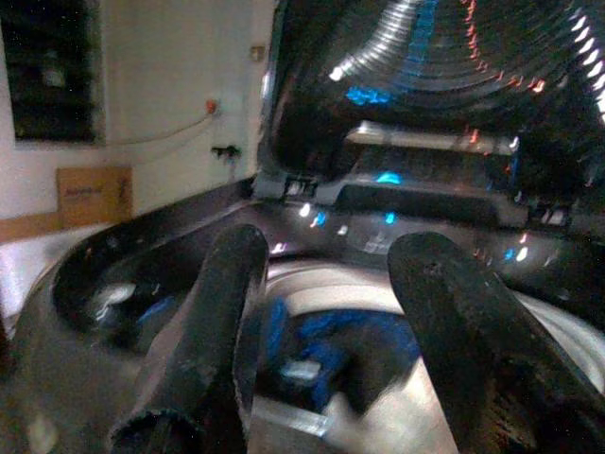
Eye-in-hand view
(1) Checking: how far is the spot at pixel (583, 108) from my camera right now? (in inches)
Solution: about 16.4 inches
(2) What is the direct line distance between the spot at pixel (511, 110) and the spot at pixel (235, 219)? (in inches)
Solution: about 14.4 inches
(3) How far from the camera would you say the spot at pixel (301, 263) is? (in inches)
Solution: about 22.2 inches
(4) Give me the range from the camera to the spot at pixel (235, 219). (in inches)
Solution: about 20.5 inches
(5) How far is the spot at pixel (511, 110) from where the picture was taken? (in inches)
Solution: about 17.4 inches
